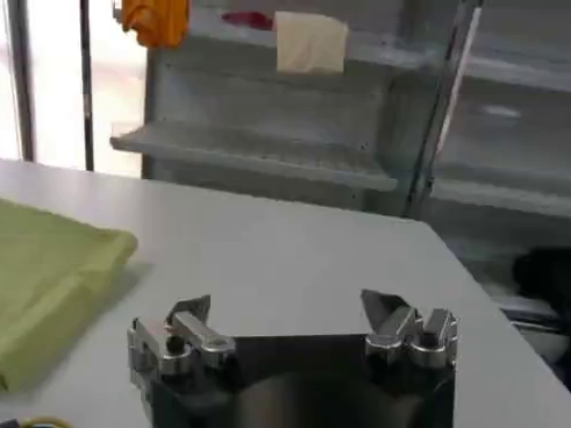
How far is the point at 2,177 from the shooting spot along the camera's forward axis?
58.5cm

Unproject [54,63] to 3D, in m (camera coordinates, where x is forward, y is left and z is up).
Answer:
(1.713, 1.041, 0.676)

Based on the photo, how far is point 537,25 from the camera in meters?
1.38

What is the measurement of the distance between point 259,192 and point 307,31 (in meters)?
0.69

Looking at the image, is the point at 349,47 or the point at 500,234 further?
the point at 500,234

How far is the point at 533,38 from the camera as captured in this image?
1400mm

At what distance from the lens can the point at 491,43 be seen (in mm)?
1396

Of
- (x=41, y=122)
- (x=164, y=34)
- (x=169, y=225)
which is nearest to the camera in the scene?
(x=169, y=225)

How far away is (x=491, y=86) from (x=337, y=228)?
118.3cm

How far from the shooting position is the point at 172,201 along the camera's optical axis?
594mm

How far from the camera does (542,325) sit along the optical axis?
1.29 metres

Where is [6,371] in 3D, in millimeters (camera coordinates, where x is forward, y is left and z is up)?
(247, 185, -104)

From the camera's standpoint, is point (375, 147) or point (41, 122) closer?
point (375, 147)

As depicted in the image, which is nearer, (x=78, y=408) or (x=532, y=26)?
(x=78, y=408)

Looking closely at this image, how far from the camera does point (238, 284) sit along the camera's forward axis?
0.40m

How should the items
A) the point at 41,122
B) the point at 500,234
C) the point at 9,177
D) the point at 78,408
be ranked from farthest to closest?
the point at 41,122
the point at 500,234
the point at 9,177
the point at 78,408

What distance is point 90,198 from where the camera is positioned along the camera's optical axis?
1.841 ft

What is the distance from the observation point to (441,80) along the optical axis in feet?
3.28

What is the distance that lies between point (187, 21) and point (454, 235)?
49.26 inches

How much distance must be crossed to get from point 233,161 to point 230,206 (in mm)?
604

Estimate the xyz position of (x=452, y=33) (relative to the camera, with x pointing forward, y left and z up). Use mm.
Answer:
(959, -414, 446)

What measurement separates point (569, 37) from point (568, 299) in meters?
0.93

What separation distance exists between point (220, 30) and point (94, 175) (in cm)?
65.2
